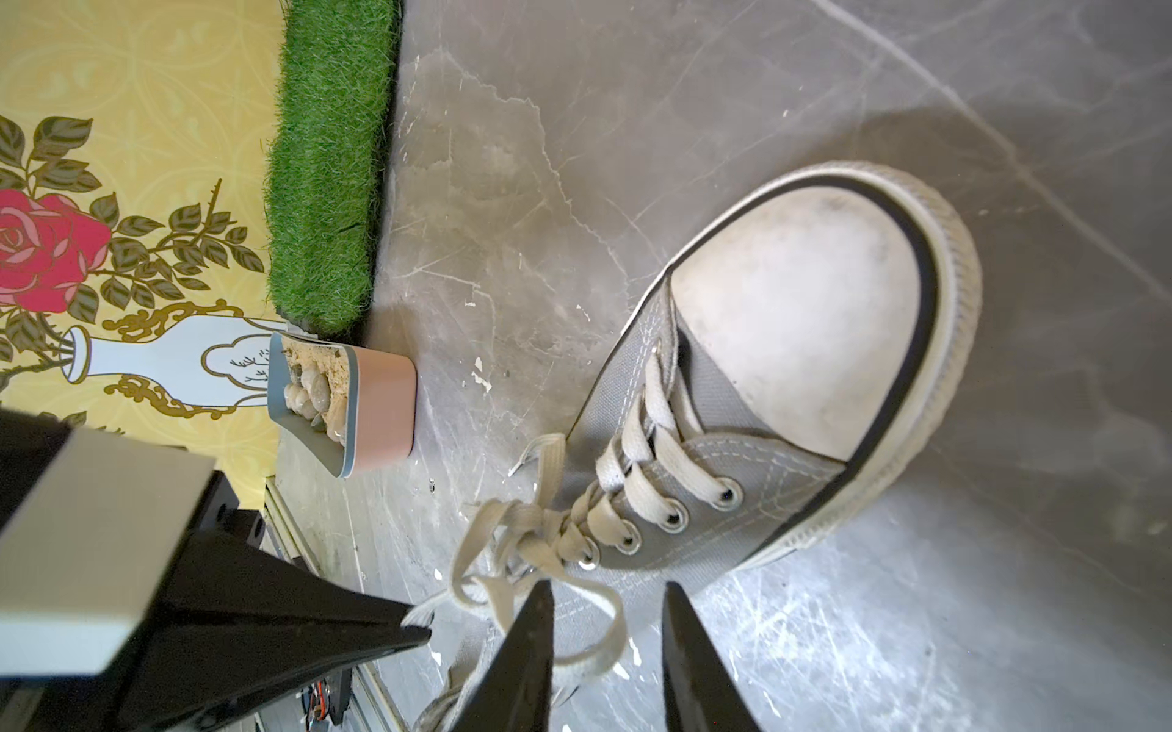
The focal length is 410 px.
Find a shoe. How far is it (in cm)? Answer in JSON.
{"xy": [771, 394], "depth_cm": 10.3}
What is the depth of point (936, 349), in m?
0.09
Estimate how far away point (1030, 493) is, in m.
0.10
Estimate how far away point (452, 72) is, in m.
0.30
